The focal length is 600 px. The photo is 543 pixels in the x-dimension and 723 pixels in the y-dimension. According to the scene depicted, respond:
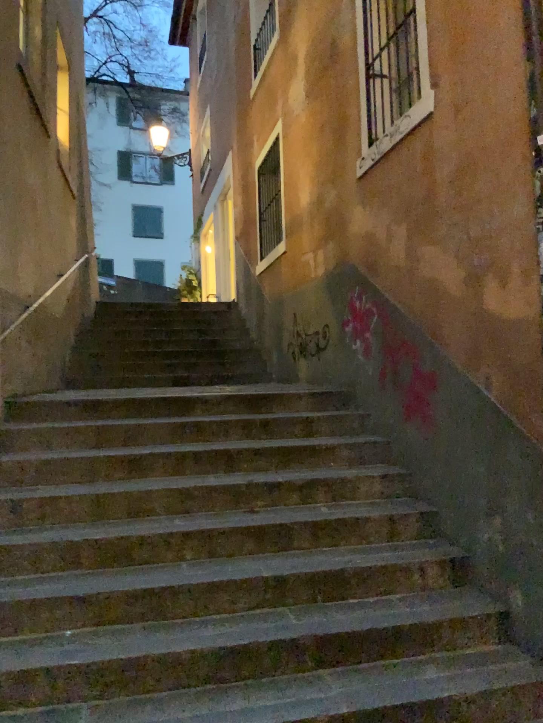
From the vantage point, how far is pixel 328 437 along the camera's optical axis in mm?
4031

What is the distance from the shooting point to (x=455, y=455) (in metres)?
3.13

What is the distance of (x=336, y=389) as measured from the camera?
15.3 feet

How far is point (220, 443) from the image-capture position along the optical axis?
383 cm

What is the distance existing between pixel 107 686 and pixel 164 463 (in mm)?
1414

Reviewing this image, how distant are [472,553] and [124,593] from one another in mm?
1660

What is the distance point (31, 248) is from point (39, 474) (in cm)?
201

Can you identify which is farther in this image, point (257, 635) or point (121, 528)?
point (121, 528)

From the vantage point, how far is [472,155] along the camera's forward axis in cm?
299

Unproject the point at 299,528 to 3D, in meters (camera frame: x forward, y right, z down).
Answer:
(3.23, 0.16, 0.94)

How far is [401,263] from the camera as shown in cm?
374

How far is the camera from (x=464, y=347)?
10.1 feet

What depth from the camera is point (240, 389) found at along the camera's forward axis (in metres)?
4.58

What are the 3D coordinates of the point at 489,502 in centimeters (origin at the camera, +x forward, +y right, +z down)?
(287, 104, 71)

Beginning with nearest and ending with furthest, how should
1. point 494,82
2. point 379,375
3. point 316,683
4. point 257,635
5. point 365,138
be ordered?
point 316,683 → point 257,635 → point 494,82 → point 379,375 → point 365,138

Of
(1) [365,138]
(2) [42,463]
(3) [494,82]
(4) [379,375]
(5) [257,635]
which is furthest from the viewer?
(1) [365,138]

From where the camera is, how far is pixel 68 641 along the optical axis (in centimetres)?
249

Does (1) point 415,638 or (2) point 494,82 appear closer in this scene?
(1) point 415,638

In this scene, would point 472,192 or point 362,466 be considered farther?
point 362,466

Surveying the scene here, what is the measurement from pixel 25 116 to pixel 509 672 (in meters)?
4.70

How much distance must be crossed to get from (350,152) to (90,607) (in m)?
3.70

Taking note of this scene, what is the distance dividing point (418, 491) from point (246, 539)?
1071 mm

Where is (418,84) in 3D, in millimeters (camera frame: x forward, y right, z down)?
(3568, 880, -1598)
